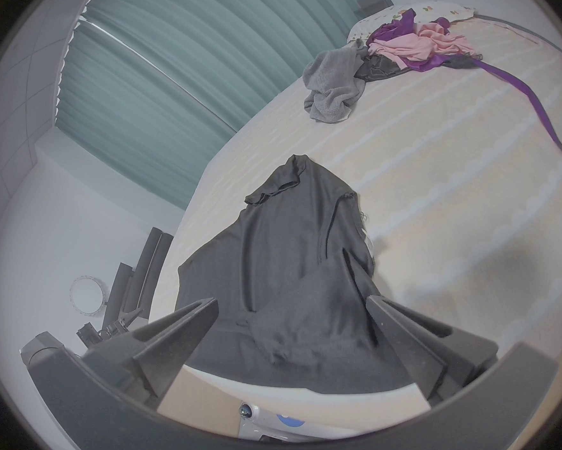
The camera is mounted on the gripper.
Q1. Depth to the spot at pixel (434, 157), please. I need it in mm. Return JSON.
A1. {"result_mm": 145}

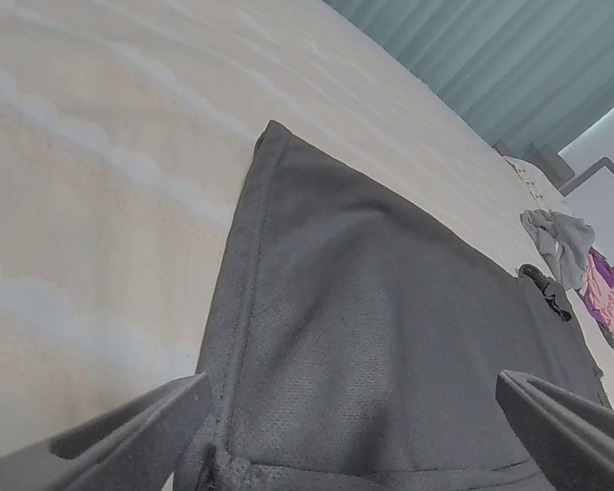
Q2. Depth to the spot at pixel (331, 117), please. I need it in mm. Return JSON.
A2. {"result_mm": 301}

